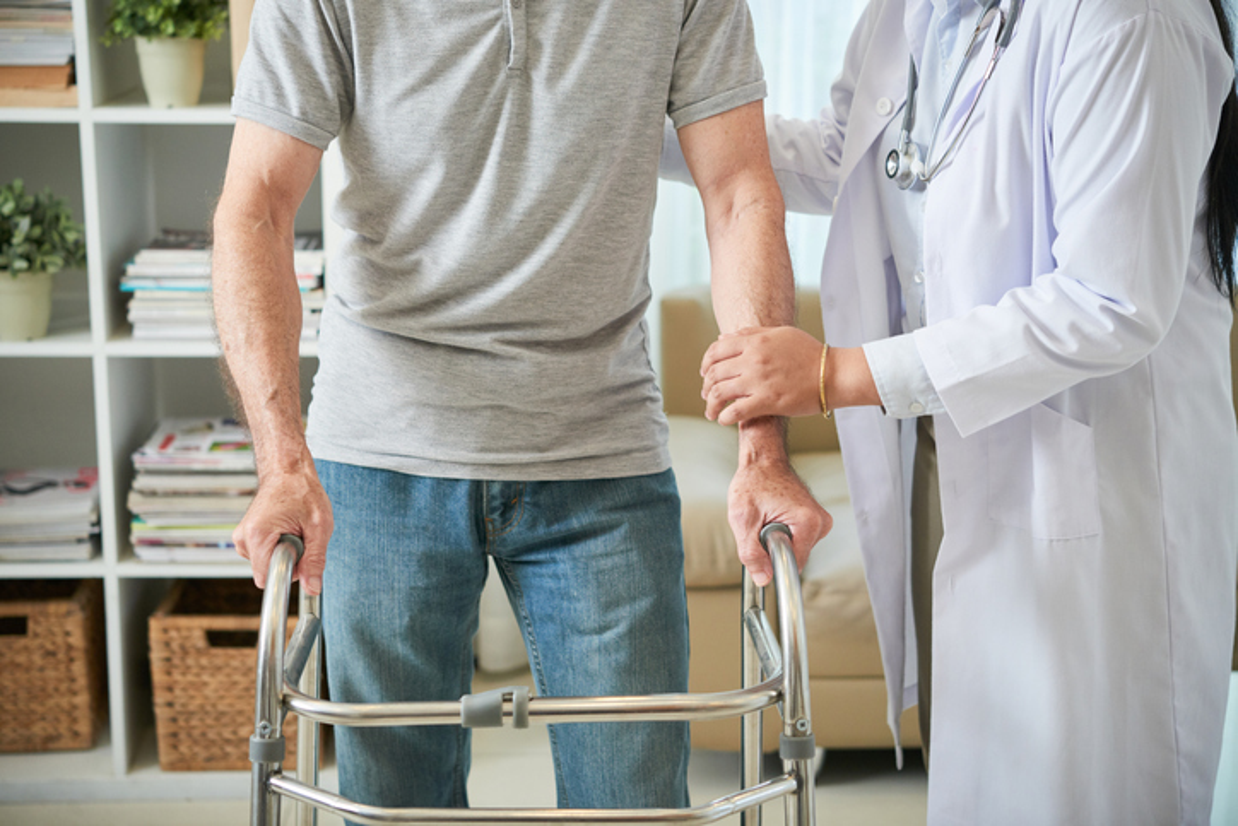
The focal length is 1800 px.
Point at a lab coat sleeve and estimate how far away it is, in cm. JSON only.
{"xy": [1098, 224], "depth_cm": 180.9}
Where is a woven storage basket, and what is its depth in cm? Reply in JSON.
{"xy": [209, 674], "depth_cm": 267.2}
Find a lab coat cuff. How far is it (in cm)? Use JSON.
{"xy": [901, 378], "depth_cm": 188.1}
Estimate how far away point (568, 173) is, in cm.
182.9
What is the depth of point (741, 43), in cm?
188.1
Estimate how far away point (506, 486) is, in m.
1.861
